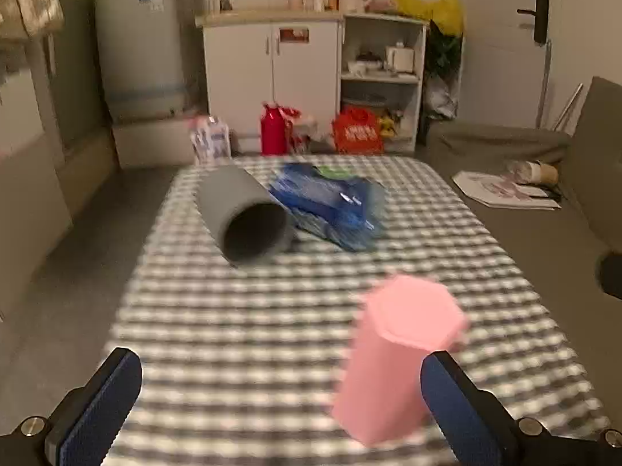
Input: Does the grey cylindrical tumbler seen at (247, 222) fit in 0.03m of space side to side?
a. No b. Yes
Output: a
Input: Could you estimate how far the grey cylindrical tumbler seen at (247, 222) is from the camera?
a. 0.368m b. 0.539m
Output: a
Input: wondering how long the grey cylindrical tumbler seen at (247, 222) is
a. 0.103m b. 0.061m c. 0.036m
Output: a
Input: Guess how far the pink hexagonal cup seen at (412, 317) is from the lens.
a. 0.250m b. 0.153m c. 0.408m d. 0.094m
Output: b
